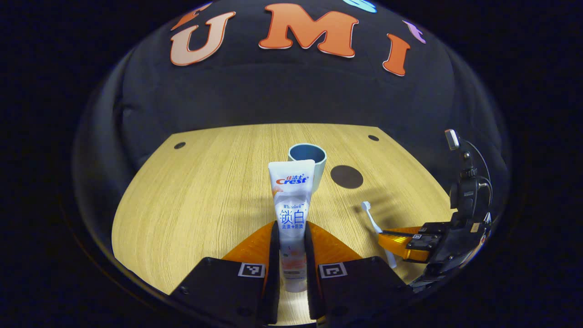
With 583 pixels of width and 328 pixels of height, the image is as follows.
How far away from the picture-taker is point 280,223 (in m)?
0.125

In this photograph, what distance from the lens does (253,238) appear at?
111 millimetres

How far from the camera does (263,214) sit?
9.38 inches

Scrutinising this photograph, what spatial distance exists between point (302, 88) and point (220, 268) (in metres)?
0.500

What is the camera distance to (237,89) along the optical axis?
0.374 meters

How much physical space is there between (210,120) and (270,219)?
1.468 feet

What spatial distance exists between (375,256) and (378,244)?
0.181 m

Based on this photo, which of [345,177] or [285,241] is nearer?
[285,241]

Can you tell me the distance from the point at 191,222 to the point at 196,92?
439 millimetres

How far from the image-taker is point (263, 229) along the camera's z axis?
132 mm

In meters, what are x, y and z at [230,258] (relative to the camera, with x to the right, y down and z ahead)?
(-0.042, 0.072, 0.077)

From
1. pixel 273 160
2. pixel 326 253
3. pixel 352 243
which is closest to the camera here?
pixel 326 253

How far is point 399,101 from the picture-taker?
451 mm

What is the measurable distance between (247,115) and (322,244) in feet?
1.601

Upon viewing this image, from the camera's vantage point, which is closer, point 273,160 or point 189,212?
point 189,212

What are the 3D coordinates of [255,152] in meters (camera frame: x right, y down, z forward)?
(-0.095, -0.044, 0.382)

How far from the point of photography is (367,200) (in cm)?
27.0

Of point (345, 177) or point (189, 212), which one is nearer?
point (189, 212)

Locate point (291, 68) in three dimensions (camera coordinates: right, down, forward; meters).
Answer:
(0.003, -0.338, 0.342)

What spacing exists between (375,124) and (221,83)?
637mm

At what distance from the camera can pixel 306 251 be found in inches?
3.78

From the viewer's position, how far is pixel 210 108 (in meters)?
0.408

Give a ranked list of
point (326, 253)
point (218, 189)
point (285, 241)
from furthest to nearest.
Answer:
point (218, 189), point (285, 241), point (326, 253)
